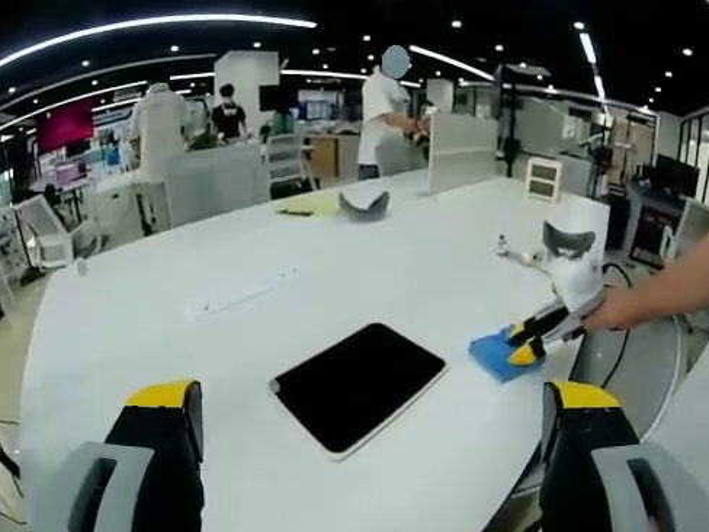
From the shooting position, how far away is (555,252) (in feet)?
2.564

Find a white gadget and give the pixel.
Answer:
(565,258)

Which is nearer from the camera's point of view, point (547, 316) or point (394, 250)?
point (547, 316)

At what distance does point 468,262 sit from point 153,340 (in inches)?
29.48

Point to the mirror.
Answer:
[358,383]

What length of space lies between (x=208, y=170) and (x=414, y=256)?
89.7 cm

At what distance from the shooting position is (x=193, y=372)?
42.9 centimetres

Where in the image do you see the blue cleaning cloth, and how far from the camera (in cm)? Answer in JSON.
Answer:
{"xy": [496, 358], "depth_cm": 43.7}

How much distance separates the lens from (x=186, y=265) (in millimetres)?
754

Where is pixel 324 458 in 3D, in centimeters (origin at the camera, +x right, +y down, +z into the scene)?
(-3.8, 23.2, 31.8)

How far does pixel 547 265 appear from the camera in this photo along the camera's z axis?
70.6 cm

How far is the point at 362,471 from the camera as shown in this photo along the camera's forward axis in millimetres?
302

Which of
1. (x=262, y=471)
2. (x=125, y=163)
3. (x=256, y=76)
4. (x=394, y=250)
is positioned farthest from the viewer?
(x=256, y=76)

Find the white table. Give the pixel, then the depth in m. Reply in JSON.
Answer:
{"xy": [246, 317], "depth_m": 0.565}

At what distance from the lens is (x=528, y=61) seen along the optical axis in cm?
422.5

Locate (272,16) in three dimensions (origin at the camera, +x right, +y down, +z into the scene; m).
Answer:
(-1.255, -3.614, 3.298)

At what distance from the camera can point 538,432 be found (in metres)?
0.319

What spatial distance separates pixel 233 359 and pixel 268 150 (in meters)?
2.941

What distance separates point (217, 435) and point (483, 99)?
6.120 m

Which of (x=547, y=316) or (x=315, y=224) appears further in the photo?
(x=315, y=224)

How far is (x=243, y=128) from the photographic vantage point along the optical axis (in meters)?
3.899
